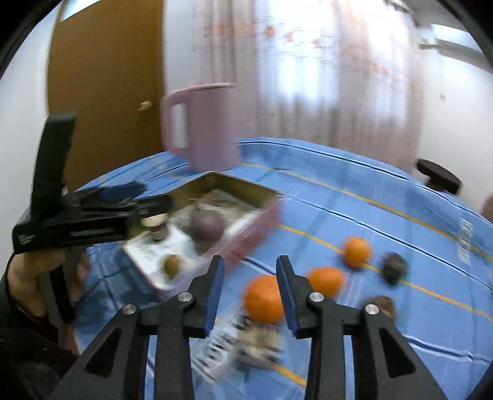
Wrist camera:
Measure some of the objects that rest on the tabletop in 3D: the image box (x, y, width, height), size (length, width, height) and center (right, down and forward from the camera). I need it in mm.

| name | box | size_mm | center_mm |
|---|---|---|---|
| orange fruit | [343, 237, 29, 32] | [35, 24, 28] | [128, 62, 189] |

